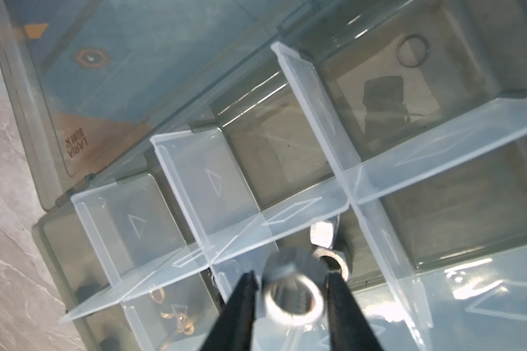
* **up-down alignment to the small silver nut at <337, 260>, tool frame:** down: 3.5 cm
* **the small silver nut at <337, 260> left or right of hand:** right
